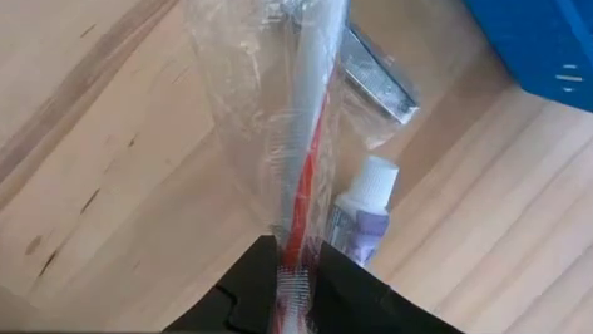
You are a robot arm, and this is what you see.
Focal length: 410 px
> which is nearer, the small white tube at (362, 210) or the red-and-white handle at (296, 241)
red-and-white handle
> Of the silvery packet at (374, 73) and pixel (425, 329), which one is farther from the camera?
silvery packet at (374, 73)
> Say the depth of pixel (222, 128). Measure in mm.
172
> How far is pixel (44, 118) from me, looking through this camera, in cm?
15.0
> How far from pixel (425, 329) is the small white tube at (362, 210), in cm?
11.0
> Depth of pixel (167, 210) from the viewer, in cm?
17.2
